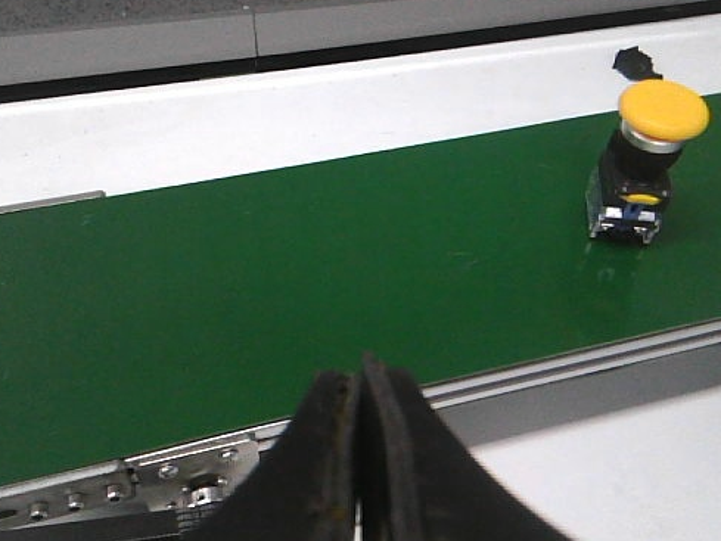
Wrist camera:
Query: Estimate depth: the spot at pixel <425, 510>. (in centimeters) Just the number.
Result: 7.5
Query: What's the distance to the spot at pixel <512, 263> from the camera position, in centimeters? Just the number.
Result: 35.5
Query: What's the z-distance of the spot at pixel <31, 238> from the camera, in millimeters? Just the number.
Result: 360
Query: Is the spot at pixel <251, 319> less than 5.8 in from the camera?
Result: No.
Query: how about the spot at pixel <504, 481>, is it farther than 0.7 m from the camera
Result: No.
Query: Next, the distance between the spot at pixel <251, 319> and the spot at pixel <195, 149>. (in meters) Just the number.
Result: 0.211
